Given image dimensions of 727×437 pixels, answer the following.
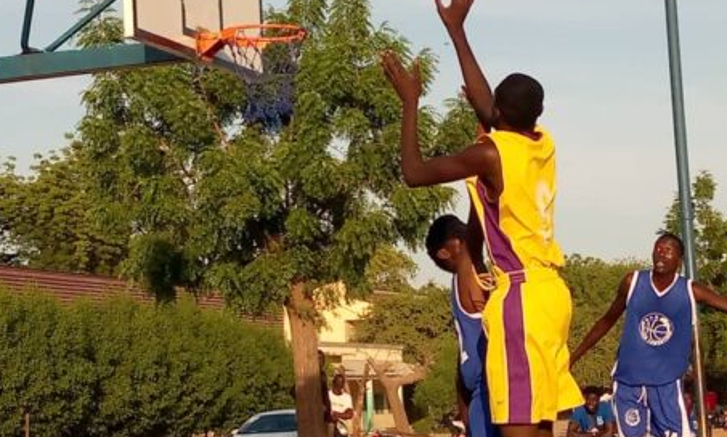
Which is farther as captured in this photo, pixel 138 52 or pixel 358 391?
pixel 358 391

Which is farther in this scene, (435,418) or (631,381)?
(435,418)

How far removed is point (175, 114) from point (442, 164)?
1404 centimetres

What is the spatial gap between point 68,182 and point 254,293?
4831 centimetres

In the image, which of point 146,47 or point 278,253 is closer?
point 146,47

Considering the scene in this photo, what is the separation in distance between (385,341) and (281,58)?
43261 millimetres

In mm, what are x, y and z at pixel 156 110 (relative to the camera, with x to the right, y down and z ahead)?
(-2786, -1458, 19673)

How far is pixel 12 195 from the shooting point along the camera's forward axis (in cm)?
6591

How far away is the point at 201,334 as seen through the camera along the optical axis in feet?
130

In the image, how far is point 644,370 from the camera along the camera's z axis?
965 cm

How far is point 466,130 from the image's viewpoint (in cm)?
1979

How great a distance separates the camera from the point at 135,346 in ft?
119

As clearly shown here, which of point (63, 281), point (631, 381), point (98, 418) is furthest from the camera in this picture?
point (63, 281)

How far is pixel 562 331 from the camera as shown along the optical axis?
5.90 metres

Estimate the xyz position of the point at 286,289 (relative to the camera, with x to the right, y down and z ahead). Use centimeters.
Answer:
(-105, 97, 1987)

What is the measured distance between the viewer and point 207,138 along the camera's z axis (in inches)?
770

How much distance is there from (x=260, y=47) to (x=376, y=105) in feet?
19.4

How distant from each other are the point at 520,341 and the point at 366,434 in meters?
49.9

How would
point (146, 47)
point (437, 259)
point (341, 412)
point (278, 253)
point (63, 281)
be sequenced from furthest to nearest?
point (63, 281) → point (341, 412) → point (278, 253) → point (146, 47) → point (437, 259)

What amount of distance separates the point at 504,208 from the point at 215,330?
3506 centimetres

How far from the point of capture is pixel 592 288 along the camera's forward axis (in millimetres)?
69265

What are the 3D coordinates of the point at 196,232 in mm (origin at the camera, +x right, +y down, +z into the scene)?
(-2216, 181, 19380)

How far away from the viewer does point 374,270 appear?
2216 cm
